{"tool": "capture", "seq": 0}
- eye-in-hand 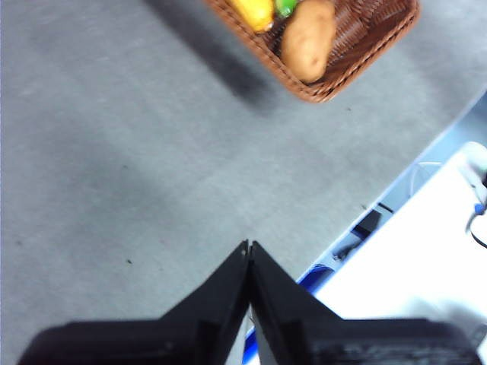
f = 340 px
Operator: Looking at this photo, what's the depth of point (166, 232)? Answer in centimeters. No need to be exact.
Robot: 43 centimeters
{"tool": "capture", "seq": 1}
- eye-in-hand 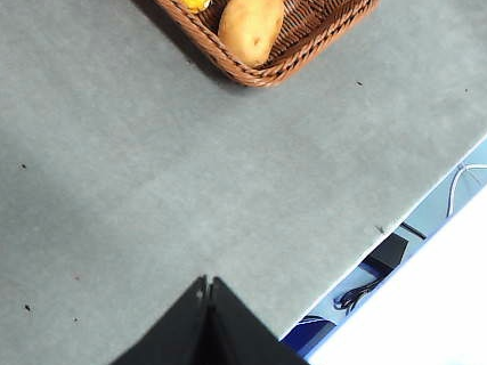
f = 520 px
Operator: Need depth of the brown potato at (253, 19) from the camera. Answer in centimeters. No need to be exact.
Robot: 49 centimeters
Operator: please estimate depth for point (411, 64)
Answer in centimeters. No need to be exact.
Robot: 59 centimeters
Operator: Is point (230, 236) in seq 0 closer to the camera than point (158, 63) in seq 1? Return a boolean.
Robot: true
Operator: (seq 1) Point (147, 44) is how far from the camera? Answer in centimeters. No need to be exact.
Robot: 52 centimeters
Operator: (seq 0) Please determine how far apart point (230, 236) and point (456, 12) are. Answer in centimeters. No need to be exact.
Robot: 63 centimeters
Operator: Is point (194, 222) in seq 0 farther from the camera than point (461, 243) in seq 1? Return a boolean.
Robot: false
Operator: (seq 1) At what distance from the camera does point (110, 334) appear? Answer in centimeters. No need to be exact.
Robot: 41 centimeters
